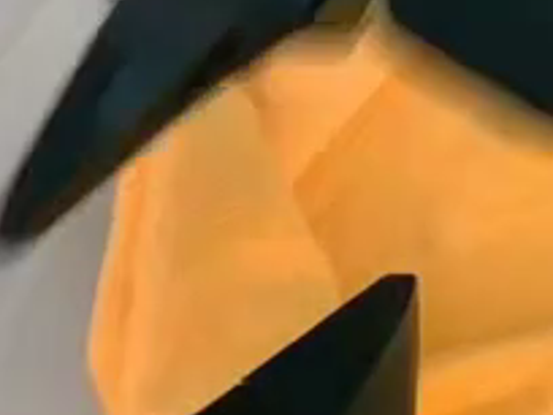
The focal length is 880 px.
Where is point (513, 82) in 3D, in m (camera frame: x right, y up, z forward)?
(0.034, 0.018, 0.121)

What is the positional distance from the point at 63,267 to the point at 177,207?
1.67 inches

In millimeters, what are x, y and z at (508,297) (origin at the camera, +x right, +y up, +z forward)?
(65, -26, 242)

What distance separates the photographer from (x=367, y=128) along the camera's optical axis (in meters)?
0.273

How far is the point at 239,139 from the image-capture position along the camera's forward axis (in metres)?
0.265

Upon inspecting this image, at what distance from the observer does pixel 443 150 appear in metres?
0.265

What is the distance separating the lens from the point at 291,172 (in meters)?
0.272

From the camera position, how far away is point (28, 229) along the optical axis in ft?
0.576

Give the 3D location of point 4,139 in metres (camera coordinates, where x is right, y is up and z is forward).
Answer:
(-0.080, 0.021, 0.292)

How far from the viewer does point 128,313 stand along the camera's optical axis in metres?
0.236

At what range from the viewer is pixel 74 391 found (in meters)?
0.251

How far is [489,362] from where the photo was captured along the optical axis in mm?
213

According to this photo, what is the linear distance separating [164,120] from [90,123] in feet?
0.040

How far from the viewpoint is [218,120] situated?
26.9 cm

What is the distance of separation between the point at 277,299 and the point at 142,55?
9.0 centimetres
